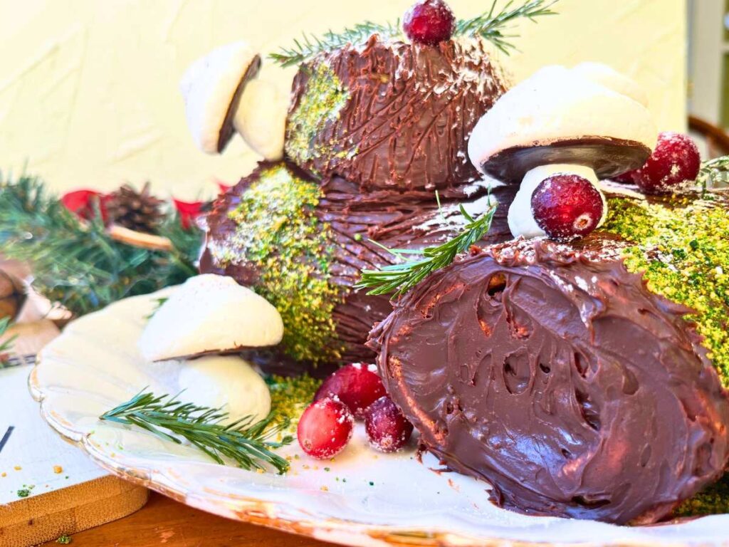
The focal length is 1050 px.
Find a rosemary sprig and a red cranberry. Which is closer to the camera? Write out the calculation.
Rosemary sprig: at (205, 429), depth ≈ 28.1 cm
Red cranberry: at (567, 206), depth ≈ 25.3 cm
Comparison: 25.3 < 28.1
Closer to the camera: red cranberry
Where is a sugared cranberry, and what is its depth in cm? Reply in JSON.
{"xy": [353, 387], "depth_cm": 30.5}
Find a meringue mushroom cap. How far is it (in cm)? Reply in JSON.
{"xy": [561, 127], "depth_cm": 25.7}
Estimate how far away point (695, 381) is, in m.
0.232
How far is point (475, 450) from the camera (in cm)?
26.5
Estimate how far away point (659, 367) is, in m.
0.233
